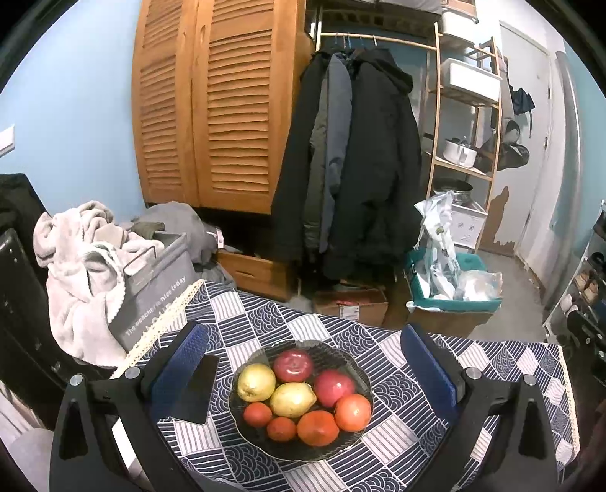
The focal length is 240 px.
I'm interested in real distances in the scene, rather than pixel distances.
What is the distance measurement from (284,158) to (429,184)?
54.2 cm

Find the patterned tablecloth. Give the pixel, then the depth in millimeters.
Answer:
[400,425], 288 millimeters

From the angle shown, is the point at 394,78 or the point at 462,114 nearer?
the point at 394,78

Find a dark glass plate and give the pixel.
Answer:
(243, 425)

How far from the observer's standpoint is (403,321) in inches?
27.52

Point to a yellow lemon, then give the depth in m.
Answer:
(293, 398), 0.316 m

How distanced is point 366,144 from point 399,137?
129mm

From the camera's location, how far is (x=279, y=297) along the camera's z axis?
3.349 feet

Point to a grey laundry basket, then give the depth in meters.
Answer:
[159,299], 0.486 meters

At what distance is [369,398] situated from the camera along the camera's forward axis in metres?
0.320

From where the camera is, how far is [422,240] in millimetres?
789

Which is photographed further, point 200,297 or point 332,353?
point 200,297

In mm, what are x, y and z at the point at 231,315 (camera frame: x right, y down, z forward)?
(-169, 163, 515)

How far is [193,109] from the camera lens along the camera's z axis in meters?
0.690

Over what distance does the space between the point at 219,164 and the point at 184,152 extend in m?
0.169

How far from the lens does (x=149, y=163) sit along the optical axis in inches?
33.79

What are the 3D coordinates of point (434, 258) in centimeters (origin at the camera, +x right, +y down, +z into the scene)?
(41.4, 3.5, 65.6)

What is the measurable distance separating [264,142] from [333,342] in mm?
622

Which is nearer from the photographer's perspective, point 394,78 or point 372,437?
point 372,437

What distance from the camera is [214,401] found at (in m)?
0.338

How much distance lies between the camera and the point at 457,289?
653 millimetres
